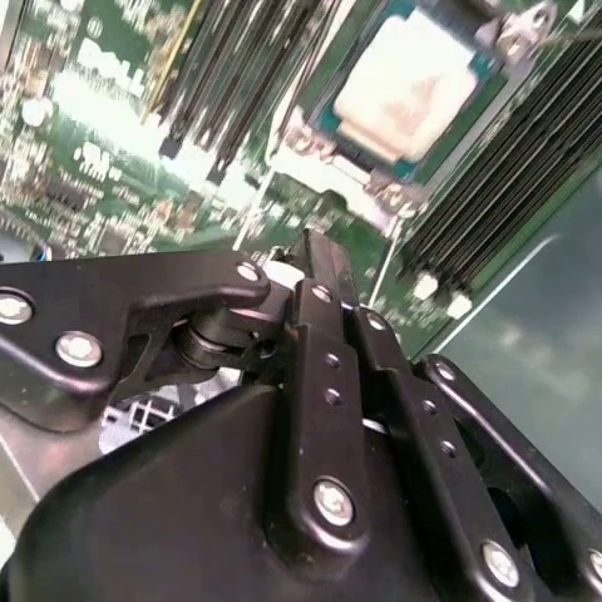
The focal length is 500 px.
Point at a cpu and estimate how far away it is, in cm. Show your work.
Pixel: (405, 88)
Opposite edges: (359, 58), (452, 120)
Size in pixels = √((452 - 359)² + (120 - 58)²) = 112 px
Real size ≈ 4.3 cm
Depth = focal length × real size / size in pixels = 500 × 4.3 / 112 = 19.2 cm
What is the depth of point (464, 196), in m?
0.214
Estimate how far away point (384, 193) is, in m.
0.211
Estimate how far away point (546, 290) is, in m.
0.208
